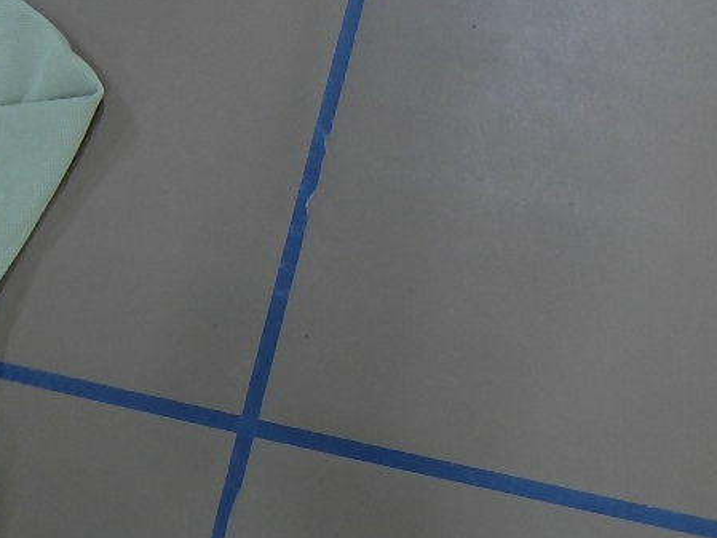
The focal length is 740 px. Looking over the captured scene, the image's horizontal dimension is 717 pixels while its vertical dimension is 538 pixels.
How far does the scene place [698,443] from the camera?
1.318ft

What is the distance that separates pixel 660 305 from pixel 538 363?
7.8 centimetres

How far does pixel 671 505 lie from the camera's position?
1.309 ft

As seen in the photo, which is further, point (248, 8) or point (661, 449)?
point (248, 8)

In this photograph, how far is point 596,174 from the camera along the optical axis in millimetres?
428

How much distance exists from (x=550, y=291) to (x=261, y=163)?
0.19 m

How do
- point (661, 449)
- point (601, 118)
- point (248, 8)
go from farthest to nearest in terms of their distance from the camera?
point (248, 8), point (601, 118), point (661, 449)

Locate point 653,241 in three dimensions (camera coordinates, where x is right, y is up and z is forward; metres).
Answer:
(0.172, 0.016, 0.419)

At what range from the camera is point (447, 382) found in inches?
16.56

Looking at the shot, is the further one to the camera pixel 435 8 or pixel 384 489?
pixel 435 8

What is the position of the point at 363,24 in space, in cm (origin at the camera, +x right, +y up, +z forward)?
(0.3, 15.2, 45.7)

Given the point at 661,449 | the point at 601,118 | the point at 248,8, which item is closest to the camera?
the point at 661,449

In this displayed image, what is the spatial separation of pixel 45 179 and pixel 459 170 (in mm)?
246

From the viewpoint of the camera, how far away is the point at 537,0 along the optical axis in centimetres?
44.7

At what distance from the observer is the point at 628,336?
0.41 m

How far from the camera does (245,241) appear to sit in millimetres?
445

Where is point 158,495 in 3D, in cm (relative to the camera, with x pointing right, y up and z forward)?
(-11.2, -12.8, 42.8)

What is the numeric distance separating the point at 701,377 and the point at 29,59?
1.464ft

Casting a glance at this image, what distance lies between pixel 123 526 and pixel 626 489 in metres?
0.28

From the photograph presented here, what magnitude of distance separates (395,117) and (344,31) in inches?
2.54

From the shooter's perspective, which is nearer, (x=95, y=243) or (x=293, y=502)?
(x=293, y=502)

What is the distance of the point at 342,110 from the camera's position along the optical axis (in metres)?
0.45

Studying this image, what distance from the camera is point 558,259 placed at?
424mm
